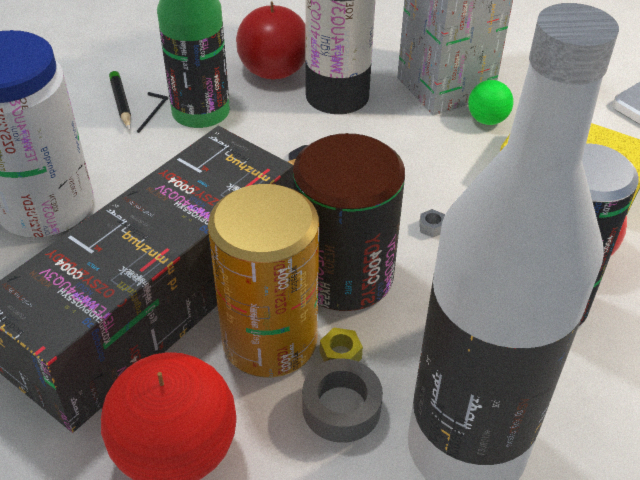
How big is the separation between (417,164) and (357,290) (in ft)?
0.58

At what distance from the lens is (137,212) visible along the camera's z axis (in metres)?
0.56

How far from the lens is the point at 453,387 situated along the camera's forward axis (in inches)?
17.09

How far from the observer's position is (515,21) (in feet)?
2.88

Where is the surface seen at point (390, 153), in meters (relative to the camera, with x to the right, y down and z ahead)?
(0.047, -0.058, 0.555)

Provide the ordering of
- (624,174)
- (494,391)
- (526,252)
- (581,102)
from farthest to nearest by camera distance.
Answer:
(624,174)
(494,391)
(526,252)
(581,102)

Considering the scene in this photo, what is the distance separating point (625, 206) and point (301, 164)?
8.03 inches

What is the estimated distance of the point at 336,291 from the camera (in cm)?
58.2

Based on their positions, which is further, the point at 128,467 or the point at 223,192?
the point at 223,192

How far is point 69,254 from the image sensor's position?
21.06 inches

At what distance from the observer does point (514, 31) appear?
86.4 cm

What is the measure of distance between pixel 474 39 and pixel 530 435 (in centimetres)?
38.2

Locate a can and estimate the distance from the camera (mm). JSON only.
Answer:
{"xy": [266, 278], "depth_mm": 485}

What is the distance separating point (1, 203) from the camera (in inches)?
24.50

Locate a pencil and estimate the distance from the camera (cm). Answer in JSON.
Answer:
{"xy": [120, 97], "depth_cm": 76.2}

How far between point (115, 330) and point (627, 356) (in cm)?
34.6

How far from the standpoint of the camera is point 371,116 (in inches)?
29.99

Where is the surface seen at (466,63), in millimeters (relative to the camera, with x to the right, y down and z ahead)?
(130, -156, 737)

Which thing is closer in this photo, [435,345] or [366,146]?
[435,345]
